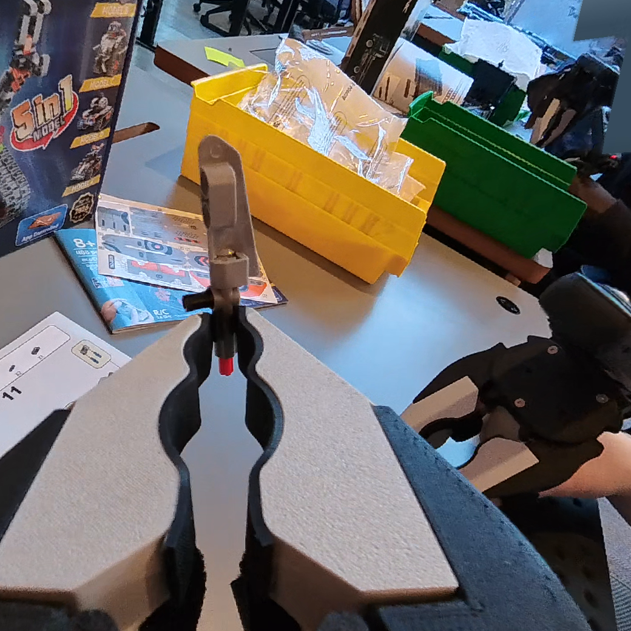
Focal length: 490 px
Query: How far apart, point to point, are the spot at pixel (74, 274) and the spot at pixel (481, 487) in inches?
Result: 13.2
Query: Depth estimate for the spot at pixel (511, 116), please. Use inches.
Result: 61.1
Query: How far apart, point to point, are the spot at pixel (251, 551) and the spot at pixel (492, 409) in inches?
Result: 12.5
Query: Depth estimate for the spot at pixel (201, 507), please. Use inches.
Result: 11.0
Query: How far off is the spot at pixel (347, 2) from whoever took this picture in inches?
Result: 180.1
